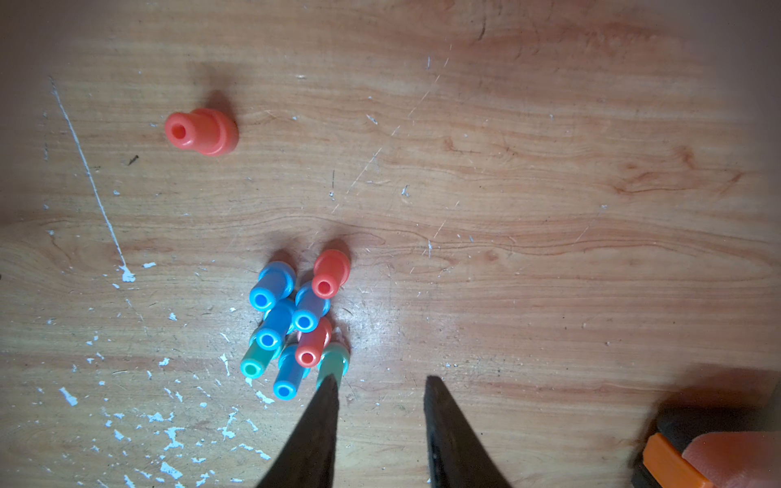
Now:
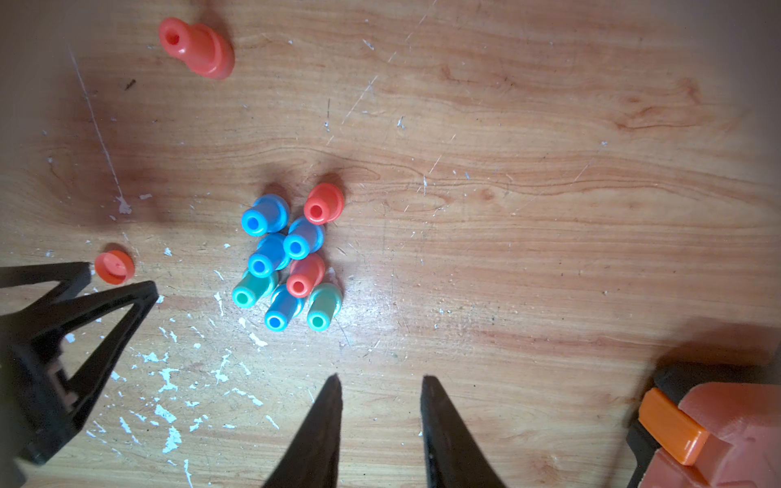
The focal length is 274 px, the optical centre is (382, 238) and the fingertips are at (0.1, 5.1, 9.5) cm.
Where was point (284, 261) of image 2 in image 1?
[292, 326]
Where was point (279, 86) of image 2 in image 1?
[284, 159]
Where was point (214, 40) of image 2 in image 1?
[219, 123]
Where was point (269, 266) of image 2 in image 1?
[277, 338]
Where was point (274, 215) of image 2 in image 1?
[281, 285]
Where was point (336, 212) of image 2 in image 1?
[343, 278]
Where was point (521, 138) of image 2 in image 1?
[523, 203]
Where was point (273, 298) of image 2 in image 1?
[281, 361]
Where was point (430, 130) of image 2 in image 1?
[434, 197]
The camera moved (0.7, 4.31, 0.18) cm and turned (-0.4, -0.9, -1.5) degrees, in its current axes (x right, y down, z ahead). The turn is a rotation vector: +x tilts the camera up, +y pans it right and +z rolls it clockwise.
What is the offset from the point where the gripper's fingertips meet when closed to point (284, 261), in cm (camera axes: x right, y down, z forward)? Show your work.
In image 1: (292, 326)
Lens distortion: small, but non-square pixels can throw off triangulation
Depth ≈ 20.7 cm
Right of the camera = (x - centre x) * depth / focal length = (284 - 382) * 20.7 / 274 = -7.4 cm
Down from the camera = (y - centre y) * depth / focal length = (261 - 238) * 20.7 / 274 = 1.7 cm
From the fingertips = (right, down, depth) - fingertips = (-7.4, 1.7, 20.7) - (0.1, 5.1, 9.5) = (-7.5, -3.4, 11.2) cm
Between the fingers? no
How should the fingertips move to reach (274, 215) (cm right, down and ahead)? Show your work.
In image 1: (281, 285)
Lens distortion: small
Corrected for the turn = (281, 285) rotated by (0.4, 0.9, 1.5) degrees = (285, 280)
Parallax in y = 280 - 215 = 65 px
Pixels from centre = 280 - 238 = 42 px
Depth = (focal length * move down - pixels from centre * move ahead) / parallax = (274 * 4.31 - 42 * 0.18) / 65 = (1180.94 - 7.56) / 65 = 1173.38 / 65 = 18.1 cm
Right of the camera = (x - centre x) * depth / focal length = (274 - 382) * 18.1 / 274 = -7.1 cm
Down from the camera = (y - centre y) * depth / focal length = (215 - 238) * 18.1 / 274 = -1.5 cm
From the fingertips = (right, down, depth) - fingertips = (-7.1, -1.5, 18.1) - (0.1, 5.1, 9.5) = (-7.2, -6.6, 8.6) cm
Between the fingers? no
